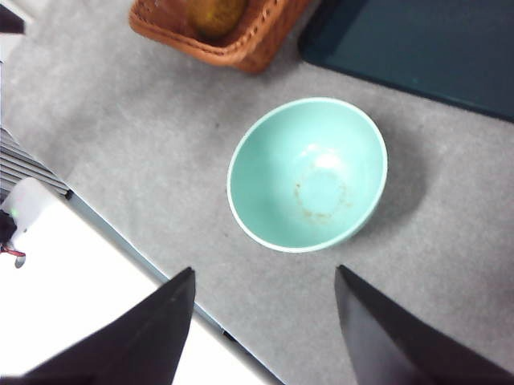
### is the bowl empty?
Yes, there's nothing in the bowl.

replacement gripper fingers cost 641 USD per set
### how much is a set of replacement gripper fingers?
A set costs 641 USD.

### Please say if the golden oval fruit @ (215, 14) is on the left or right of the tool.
left

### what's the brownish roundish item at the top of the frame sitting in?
an orange-brown basket

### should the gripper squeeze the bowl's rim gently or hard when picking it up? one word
Gently

